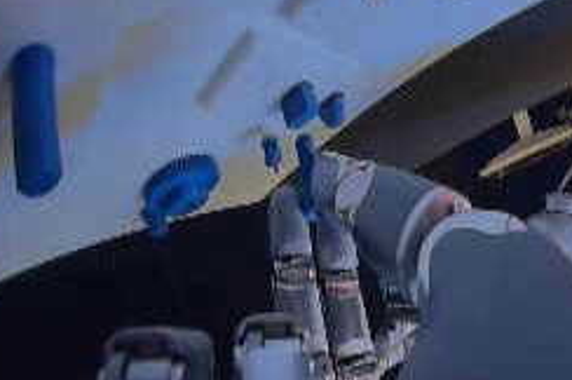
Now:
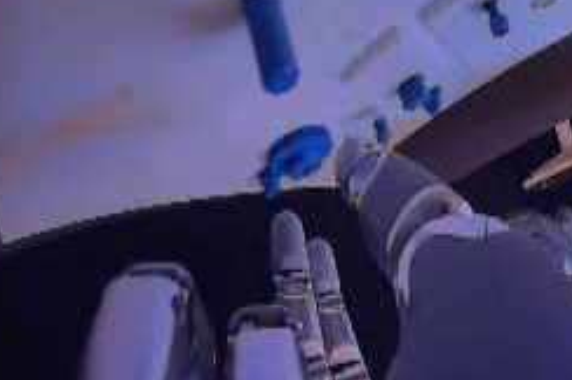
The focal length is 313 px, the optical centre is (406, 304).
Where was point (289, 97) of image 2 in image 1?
[141, 137]
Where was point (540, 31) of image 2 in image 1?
[465, 14]
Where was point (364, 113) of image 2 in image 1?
[249, 133]
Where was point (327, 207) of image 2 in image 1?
[238, 229]
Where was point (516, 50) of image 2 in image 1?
[437, 40]
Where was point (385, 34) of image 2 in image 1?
[240, 42]
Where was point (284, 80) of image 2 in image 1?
[43, 179]
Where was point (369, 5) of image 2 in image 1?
[198, 16]
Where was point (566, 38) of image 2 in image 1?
[504, 23]
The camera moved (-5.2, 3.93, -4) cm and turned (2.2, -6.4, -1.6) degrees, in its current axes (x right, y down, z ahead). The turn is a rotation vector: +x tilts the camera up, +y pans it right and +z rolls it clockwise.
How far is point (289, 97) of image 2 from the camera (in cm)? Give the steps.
In image 1: (141, 137)
Lens distortion: too large to triangulate
Depth by eye ≈ 18.8 cm
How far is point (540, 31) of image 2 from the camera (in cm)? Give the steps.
In image 1: (465, 14)
Lens distortion: too large to triangulate
Depth by eye ≈ 22.5 cm
